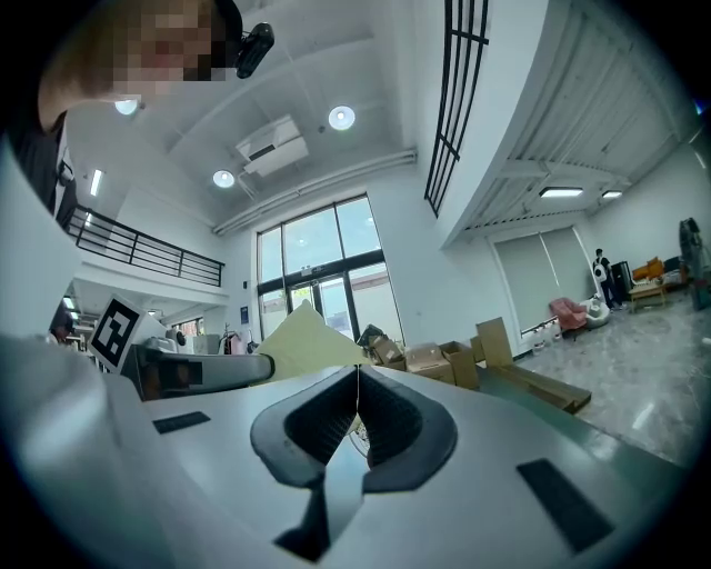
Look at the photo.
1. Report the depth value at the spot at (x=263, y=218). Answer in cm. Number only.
427
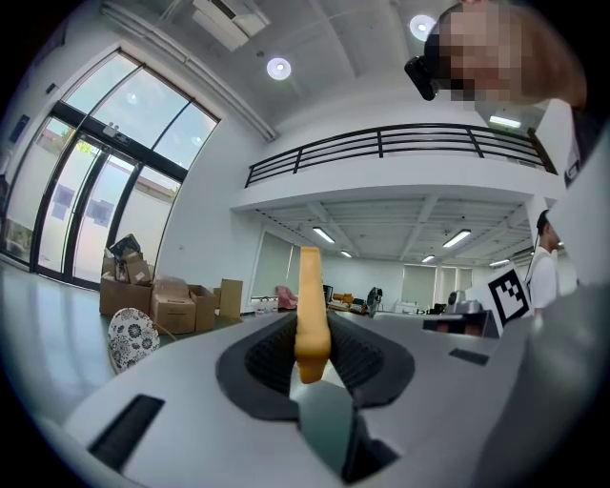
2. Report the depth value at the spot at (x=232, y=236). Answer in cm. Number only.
318
